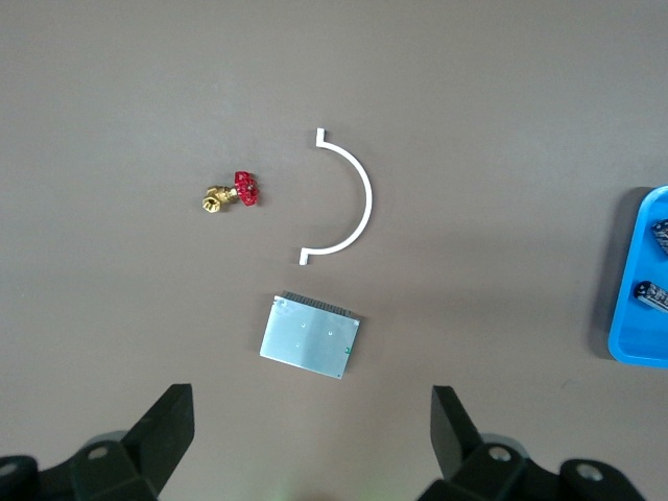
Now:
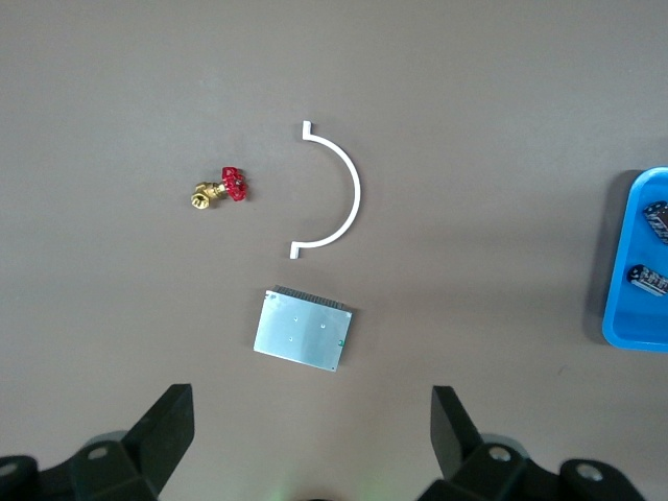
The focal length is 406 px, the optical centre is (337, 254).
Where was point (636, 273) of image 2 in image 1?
[642, 290]
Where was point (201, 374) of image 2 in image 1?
[206, 377]
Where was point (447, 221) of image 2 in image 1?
[457, 232]
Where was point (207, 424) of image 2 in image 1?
[209, 427]
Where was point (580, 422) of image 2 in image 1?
[582, 434]
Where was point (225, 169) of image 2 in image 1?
[238, 174]
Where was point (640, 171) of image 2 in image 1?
[650, 188]
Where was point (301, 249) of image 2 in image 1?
[310, 256]
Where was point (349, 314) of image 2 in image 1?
[356, 322]
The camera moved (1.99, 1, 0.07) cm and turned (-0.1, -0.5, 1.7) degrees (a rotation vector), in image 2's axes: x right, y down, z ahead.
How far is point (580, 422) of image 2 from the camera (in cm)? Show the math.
Same point in image 1: (582, 434)
Lens distortion: small
Without the rotation = (582, 434) rotated by (0.1, 0.5, -1.7) degrees = (592, 427)
Disparity in x = 592 − 580 = 12 px
Pixels from centre = 592 − 337 = 255 px
Depth = (focal length × move right − pixels from centre × move ahead) / disparity = (406 × 1.99 − 255 × 0.07) / 12 = (807.94 − 17.85) / 12 = 790.09 / 12 = 65.8 cm
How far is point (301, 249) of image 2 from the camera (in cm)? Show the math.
Same point in image 1: (310, 256)
Lens distortion: small
Without the rotation = (310, 256) rotated by (0.1, 0.5, -1.7) degrees = (314, 256)
Disparity in x = 314 − 301 = 13 px
Pixels from centre = 314 − 337 = -23 px
Depth = (focal length × move right − pixels from centre × move ahead) / disparity = (406 × 1.99 − (-23) × 0.07) / 13 = (807.94 − (-1.61)) / 13 = 809.55 / 13 = 62.3 cm
